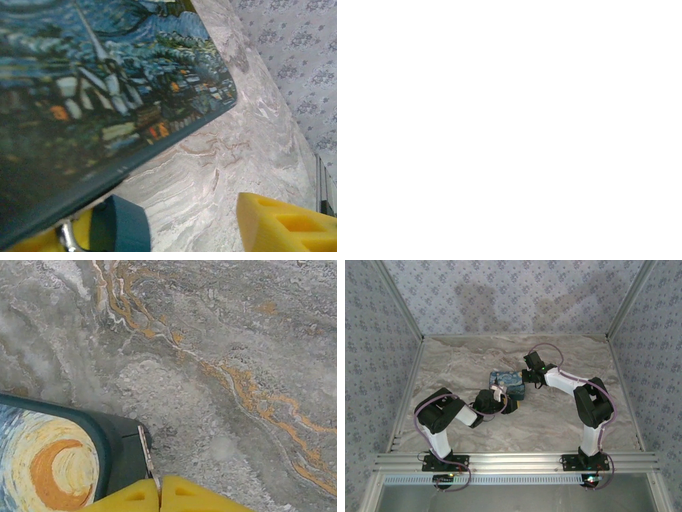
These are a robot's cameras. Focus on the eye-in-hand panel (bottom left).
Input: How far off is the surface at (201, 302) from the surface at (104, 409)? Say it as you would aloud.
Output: Eight centimetres.
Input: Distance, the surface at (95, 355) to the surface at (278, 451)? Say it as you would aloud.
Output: Eleven centimetres.
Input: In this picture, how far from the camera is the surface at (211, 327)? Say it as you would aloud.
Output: Sixteen centimetres.
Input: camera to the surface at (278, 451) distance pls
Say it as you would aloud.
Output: Fifteen centimetres.
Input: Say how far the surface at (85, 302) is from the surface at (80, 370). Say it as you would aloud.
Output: Four centimetres.
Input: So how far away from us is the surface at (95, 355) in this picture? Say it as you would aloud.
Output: Seventeen centimetres.
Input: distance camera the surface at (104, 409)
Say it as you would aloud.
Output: Sixteen centimetres.
